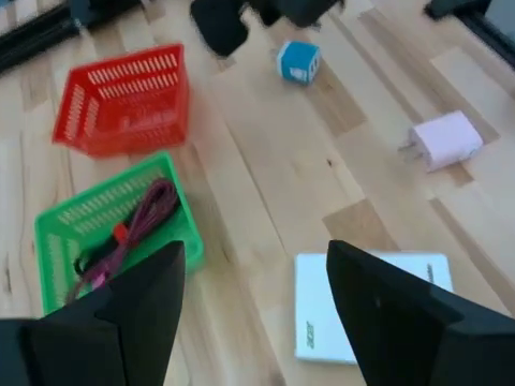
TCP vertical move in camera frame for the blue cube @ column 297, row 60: up
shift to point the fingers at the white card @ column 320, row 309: 6.4 centimeters to the right, then 12.6 centimeters down
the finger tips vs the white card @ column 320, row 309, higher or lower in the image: higher
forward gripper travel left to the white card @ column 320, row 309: 13.7 centimeters
